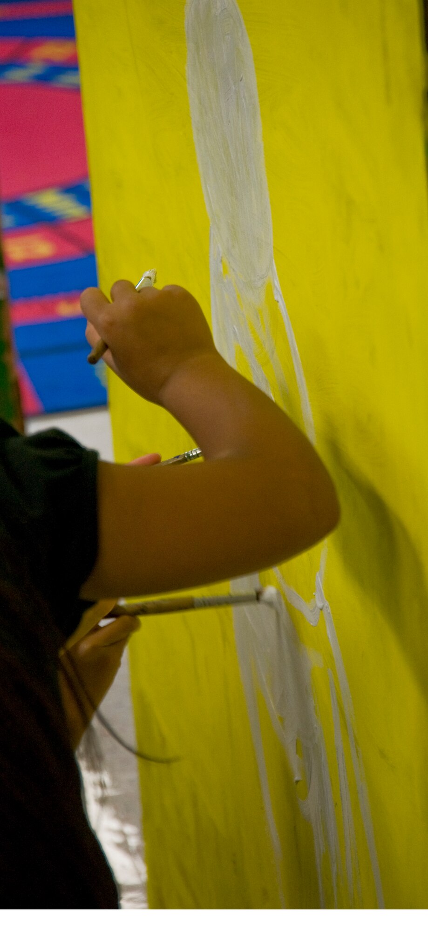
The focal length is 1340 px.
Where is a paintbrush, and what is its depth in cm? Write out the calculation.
Pixel: (193, 602)
Opposite edges: (105, 615), (275, 595)
Span in pixels = √((275 − 105)² + (615 − 595)²) = 171 px
Actual span ≈ 14.0 cm
Depth = focal length × actual span / span in pixels = 1340 × 14.0 / 171 = 109.7 cm
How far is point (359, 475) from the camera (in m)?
0.894
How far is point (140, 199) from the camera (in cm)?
125.6
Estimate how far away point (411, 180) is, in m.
0.777
